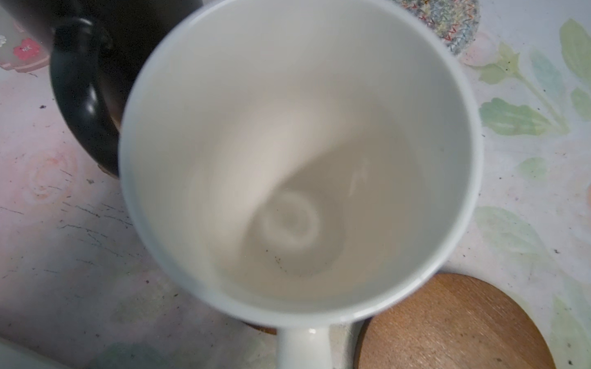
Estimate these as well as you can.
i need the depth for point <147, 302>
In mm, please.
~156 mm
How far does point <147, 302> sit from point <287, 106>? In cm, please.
~13.6 cm
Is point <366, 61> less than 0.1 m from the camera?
yes
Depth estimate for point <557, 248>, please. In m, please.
~0.166 m
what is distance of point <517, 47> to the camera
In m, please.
~0.214 m
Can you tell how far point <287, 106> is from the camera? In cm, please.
~9.1 cm
